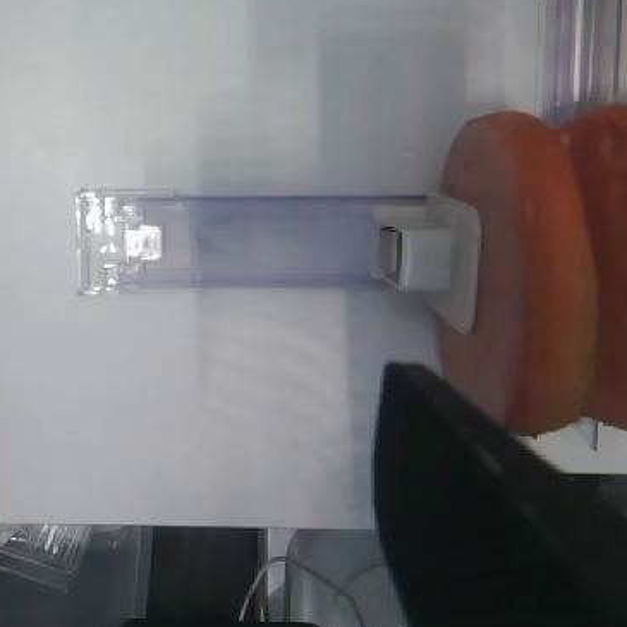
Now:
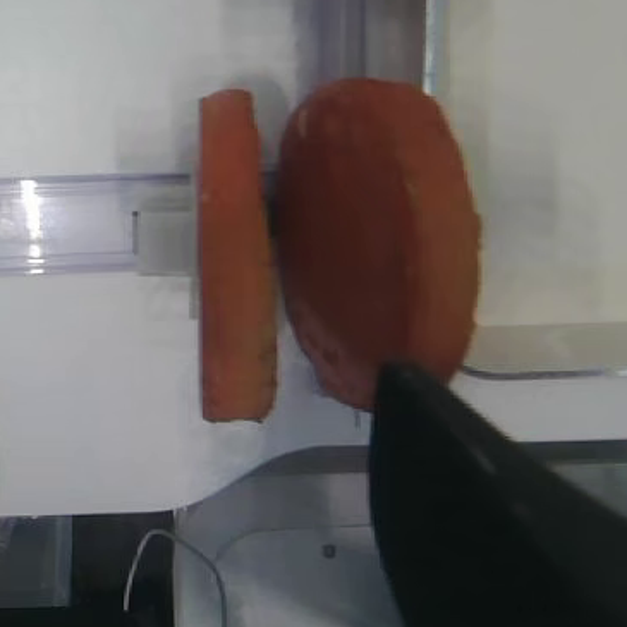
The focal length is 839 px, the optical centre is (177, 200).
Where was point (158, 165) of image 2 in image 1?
[391, 186]
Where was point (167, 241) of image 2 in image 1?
[430, 256]
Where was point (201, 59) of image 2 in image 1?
[440, 85]
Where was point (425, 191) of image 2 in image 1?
out of view
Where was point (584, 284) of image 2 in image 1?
out of view
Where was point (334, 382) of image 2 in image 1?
[590, 400]
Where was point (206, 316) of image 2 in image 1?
[529, 325]
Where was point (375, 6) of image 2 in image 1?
[613, 39]
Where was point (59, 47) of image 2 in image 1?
[303, 70]
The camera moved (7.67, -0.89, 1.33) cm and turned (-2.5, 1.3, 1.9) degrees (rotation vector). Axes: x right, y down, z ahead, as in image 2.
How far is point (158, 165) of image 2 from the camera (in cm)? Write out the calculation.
Match in image 1: (391, 186)
Lens distortion: small
Corrected for the turn = (391, 186) rotated by (2.5, -1.3, -1.9) degrees = (370, 143)
Disparity in x = 370 - 158 = 212 px
Pixels from centre = 370 - 177 = 193 px
Depth = (focal length * move right - pixels from centre * move ahead) / disparity = (839 * 7.67 - 193 * 1.33) / 212 = (6435.13 - 256.69) / 212 = 6178.44 / 212 = 29.1 cm
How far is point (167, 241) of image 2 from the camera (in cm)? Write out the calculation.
Match in image 1: (430, 256)
Lens distortion: small
Corrected for the turn = (430, 256) rotated by (2.5, -1.3, -1.9) degrees = (410, 211)
Disparity in x = 410 - 167 = 243 px
Pixels from centre = 410 - 177 = 233 px
Depth = (focal length * move right - pixels from centre * move ahead) / disparity = (839 * 7.67 - 233 * 1.33) / 243 = (6435.13 - 309.89) / 243 = 6125.24 / 243 = 25.2 cm
